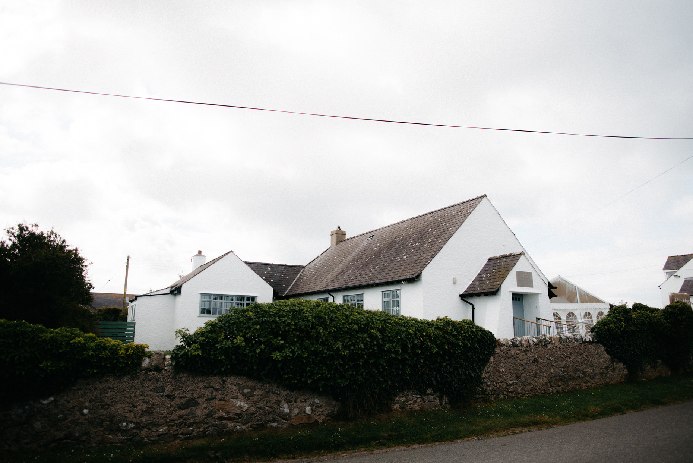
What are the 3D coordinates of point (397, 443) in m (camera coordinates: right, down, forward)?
(1.05, 4.36, 8.12)

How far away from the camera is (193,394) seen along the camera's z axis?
7.69 m

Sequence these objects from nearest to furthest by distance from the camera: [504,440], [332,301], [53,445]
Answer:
[53,445] → [504,440] → [332,301]

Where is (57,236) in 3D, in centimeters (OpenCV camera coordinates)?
(-1441, 28, 1968)

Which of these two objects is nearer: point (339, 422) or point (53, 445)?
point (53, 445)

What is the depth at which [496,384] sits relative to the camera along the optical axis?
36.7 feet

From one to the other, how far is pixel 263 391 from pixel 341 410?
186 cm

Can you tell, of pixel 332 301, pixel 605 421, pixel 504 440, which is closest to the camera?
pixel 504 440

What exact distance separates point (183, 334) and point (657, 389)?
50.0 ft

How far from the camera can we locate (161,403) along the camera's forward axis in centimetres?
742

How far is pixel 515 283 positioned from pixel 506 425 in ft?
26.9

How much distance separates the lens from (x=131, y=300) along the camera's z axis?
25.2 m

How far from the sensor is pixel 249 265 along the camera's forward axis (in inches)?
1058

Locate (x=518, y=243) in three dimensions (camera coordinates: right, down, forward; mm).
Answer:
(8638, 638, 19943)

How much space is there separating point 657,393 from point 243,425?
1320 cm

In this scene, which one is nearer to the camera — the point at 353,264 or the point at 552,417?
the point at 552,417

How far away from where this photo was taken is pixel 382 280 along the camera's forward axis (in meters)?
18.1

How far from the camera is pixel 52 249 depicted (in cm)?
1809

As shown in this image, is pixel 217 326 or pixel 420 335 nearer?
pixel 217 326

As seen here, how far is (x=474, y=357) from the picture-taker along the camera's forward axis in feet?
35.3

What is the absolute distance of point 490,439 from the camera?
8484 mm

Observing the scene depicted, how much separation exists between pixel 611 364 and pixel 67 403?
16.3 metres

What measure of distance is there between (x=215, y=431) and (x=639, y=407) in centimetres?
1156
